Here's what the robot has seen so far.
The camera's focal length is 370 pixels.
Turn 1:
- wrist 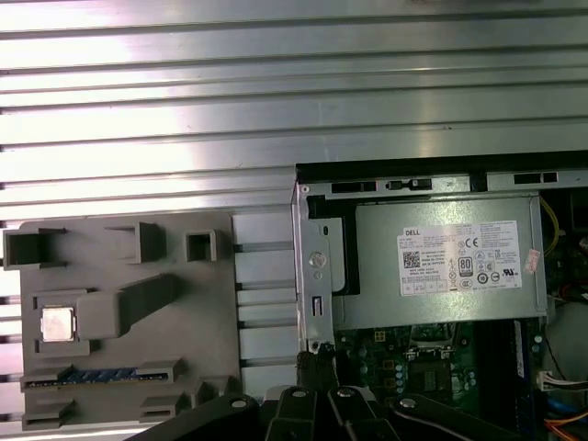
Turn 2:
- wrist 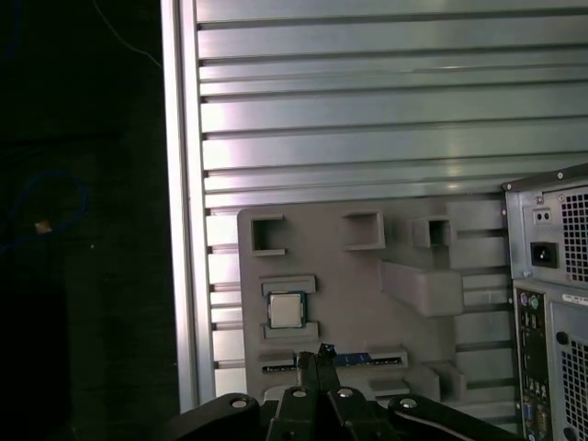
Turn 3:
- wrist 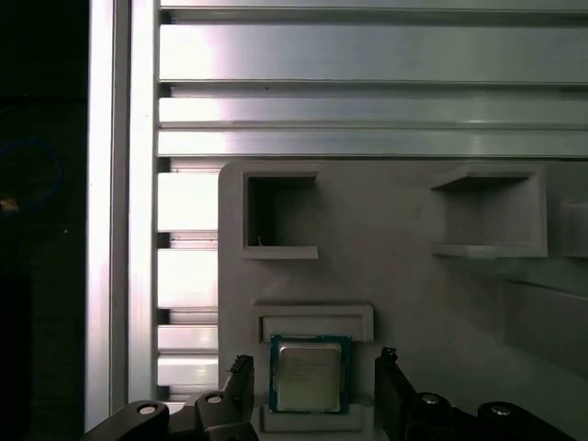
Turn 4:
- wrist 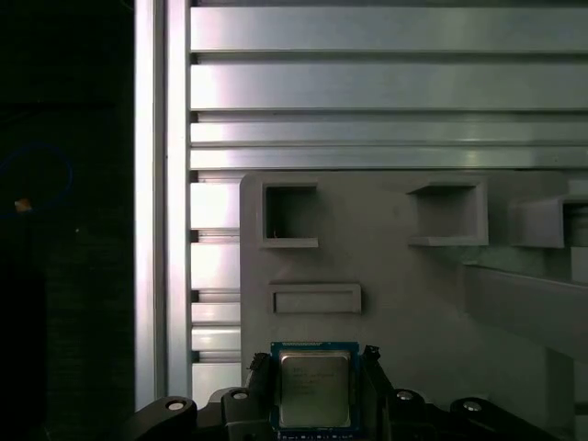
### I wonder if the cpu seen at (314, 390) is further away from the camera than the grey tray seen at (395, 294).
no

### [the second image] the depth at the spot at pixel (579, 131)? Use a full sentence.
Measured from the camera, the spot at pixel (579, 131) is 39.3 cm away.

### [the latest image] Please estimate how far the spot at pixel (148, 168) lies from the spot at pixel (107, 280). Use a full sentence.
The actual distance between the spot at pixel (148, 168) and the spot at pixel (107, 280) is close to 97.6 cm.

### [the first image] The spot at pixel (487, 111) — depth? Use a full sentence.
The camera sees the spot at pixel (487, 111) at a depth of 39.3 cm.

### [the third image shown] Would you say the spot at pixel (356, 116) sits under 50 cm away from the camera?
yes

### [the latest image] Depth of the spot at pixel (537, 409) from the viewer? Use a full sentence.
The spot at pixel (537, 409) is at a depth of 23.7 cm.

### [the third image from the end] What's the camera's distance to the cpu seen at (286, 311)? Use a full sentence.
The cpu seen at (286, 311) is at a depth of 36.0 cm.

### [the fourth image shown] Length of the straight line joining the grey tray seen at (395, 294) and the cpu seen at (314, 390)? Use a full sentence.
The Euclidean distance from the grey tray seen at (395, 294) to the cpu seen at (314, 390) measures 11.0 cm.

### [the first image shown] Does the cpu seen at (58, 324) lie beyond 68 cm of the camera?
no

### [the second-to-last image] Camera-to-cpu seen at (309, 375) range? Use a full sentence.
Seen from the camera, the cpu seen at (309, 375) lies at a depth of 16.9 cm.

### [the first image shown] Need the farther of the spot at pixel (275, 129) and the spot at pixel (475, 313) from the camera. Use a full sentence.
Between the spot at pixel (275, 129) and the spot at pixel (475, 313), the one lying at greater depth is the spot at pixel (275, 129).

